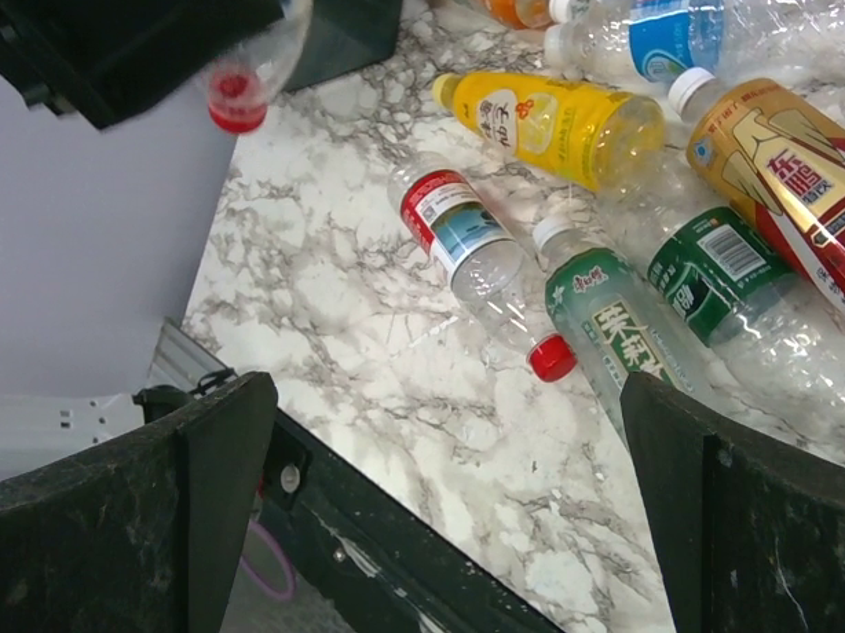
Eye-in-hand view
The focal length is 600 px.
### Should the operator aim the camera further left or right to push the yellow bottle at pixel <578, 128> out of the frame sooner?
Left

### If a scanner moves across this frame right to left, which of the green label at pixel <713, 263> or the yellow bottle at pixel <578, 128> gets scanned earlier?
The green label

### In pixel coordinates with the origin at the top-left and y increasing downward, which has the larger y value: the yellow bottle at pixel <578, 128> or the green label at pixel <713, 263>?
The green label

